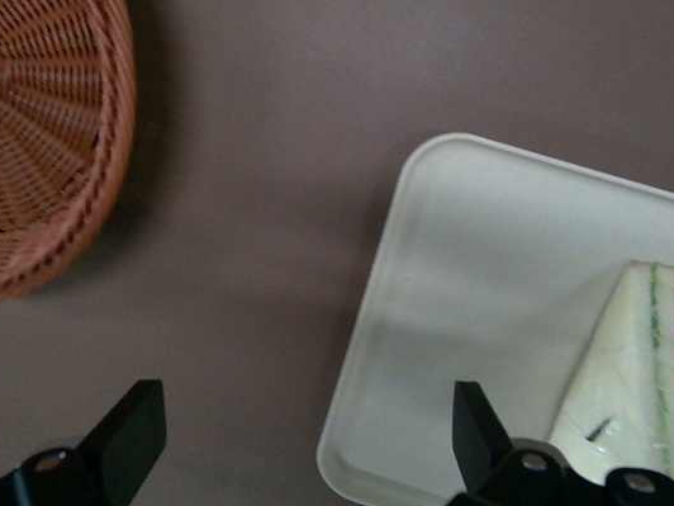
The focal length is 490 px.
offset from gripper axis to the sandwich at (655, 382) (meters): 0.17 to the right / 0.04 down
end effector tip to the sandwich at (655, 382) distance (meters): 0.19
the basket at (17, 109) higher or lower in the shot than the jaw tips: higher
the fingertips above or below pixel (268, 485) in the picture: above
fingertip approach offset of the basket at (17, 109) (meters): 0.17
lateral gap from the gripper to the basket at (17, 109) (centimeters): 20 to the left
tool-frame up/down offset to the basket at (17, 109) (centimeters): 10 up
